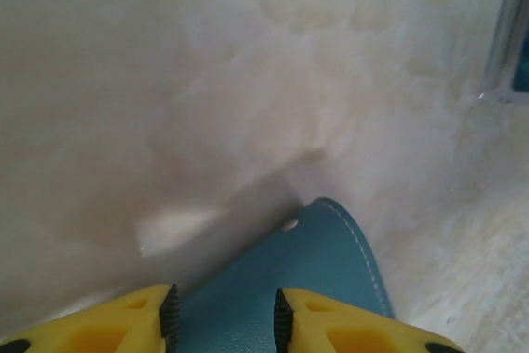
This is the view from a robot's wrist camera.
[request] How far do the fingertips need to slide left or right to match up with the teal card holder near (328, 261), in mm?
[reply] Lining my fingers up with the teal card holder near (328, 261) takes a sideways move of 34 mm right.
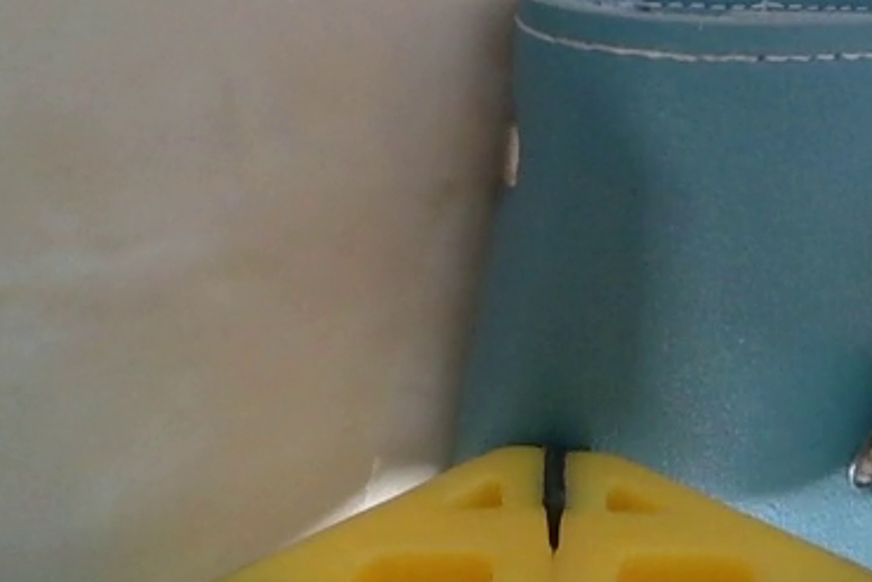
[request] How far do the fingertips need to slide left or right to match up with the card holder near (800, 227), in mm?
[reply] Lining my fingers up with the card holder near (800, 227) takes a sideways move of 24 mm right.
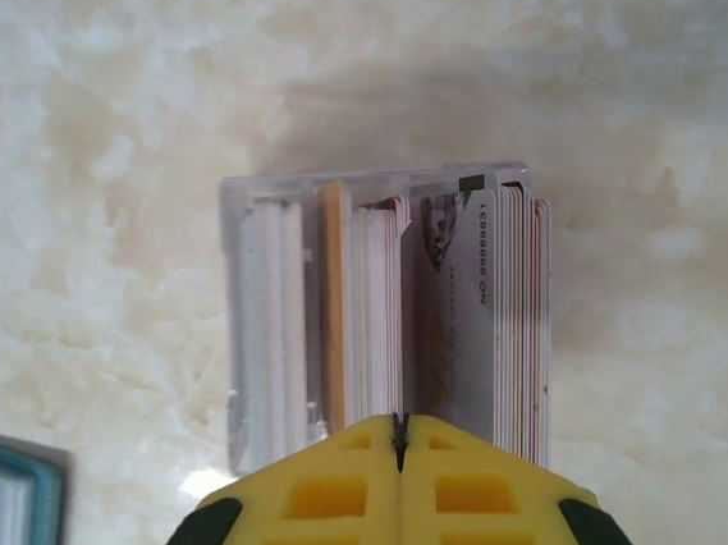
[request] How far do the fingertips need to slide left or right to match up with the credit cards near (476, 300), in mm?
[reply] Lining my fingers up with the credit cards near (476, 300) takes a sideways move of 19 mm right.
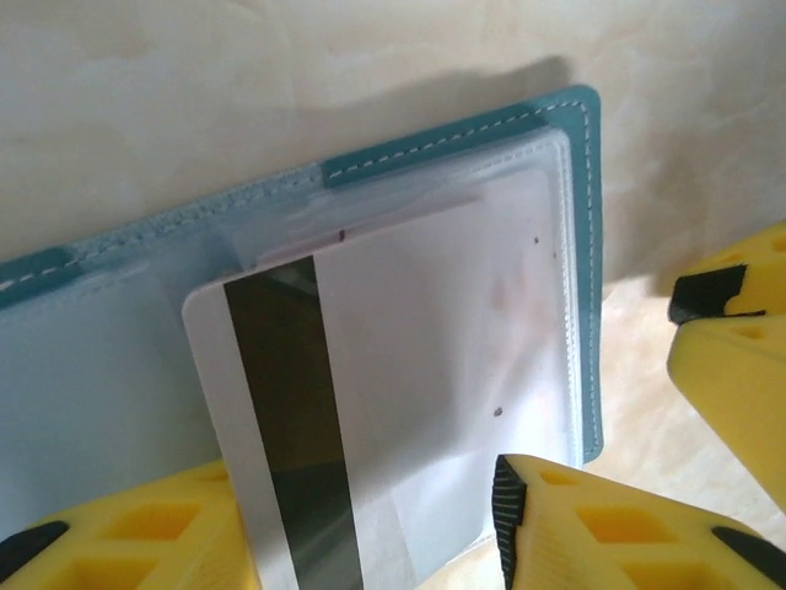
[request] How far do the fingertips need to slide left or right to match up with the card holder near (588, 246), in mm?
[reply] Lining my fingers up with the card holder near (588, 246) takes a sideways move of 50 mm right.
